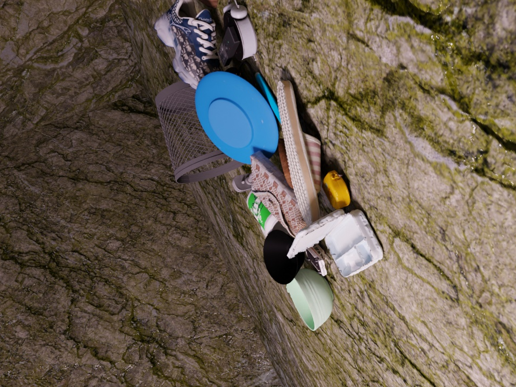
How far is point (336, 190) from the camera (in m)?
0.81
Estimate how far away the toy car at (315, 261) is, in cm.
106.8
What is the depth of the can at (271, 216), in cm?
119.0
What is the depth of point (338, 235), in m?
0.82
